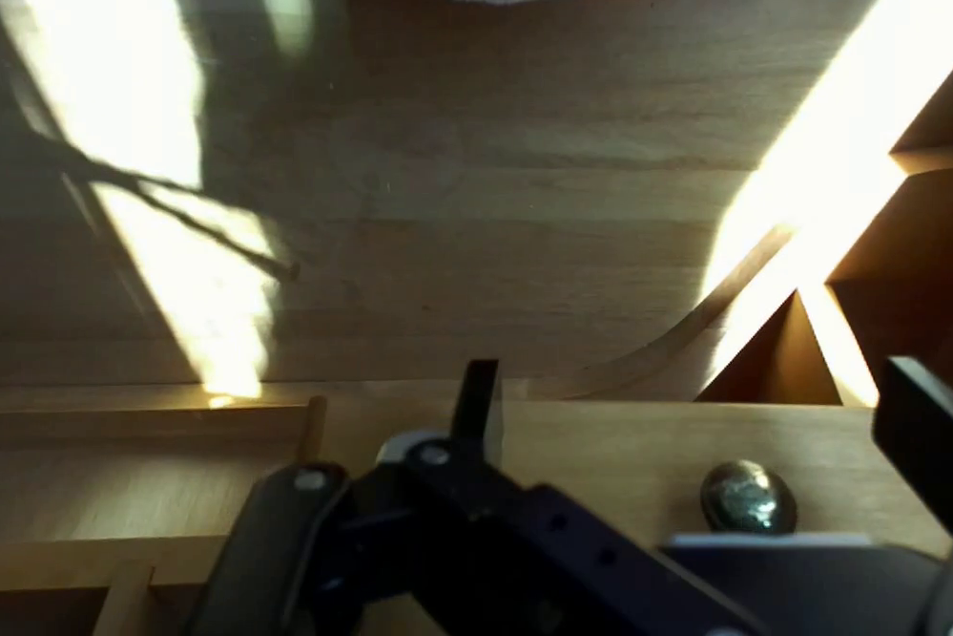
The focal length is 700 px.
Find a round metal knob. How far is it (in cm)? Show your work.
Location: (747, 500)
Endpoints: (700, 493), (795, 500)
Size in the image = √((795 - 700)² + (500 - 493)²) = 95 px
True size ≈ 2.1 cm
Depth = focal length · true size / size in the image = 700 · 2.1 / 95 = 15.5 cm
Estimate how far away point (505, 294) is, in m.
0.373
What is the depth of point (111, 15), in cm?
25.5
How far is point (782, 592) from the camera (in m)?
0.086
